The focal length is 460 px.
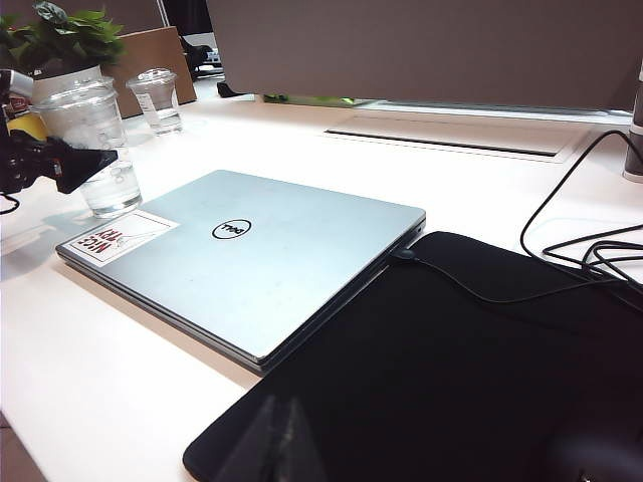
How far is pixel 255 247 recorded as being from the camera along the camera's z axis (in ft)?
1.41

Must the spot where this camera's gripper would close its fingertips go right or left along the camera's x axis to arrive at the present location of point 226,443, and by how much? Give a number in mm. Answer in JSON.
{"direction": "left", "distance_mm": 48}

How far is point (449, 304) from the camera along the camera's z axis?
1.116 ft

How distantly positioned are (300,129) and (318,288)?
0.53 m

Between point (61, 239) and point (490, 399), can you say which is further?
point (61, 239)

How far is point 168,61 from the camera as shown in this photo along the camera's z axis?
41.77 inches

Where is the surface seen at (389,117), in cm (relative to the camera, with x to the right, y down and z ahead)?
(10.9, -21.4, 80.3)

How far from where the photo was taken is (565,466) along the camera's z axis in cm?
22.4

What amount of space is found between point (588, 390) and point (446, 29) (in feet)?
1.92

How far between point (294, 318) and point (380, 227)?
0.458 ft

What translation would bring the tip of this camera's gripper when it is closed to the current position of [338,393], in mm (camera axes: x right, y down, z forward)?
(16, 58, 187)

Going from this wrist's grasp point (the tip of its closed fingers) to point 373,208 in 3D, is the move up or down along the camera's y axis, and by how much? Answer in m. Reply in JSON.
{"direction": "up", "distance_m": 0.069}

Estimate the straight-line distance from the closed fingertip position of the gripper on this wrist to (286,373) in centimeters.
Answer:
21.3

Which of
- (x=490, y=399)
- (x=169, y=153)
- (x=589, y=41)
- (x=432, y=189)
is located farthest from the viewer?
(x=169, y=153)

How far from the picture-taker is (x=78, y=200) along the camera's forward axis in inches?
26.56

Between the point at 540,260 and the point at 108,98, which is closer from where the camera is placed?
the point at 540,260

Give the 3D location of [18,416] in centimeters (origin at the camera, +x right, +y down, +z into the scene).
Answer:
(-21.4, 12.3, 31.7)

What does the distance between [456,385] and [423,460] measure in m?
0.06

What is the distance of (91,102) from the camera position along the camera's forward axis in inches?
20.69

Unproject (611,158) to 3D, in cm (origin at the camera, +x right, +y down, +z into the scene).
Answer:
(32.8, -9.4, 53.0)

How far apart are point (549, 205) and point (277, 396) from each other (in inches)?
13.19

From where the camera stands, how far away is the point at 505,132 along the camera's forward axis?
2.157ft

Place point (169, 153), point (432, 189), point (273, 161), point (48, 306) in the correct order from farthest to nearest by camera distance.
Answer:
point (169, 153), point (273, 161), point (432, 189), point (48, 306)

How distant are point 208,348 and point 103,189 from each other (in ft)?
1.06

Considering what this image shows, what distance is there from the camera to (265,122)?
0.92 metres

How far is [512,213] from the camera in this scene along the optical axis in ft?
1.50

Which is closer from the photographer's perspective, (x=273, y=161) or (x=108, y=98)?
(x=108, y=98)
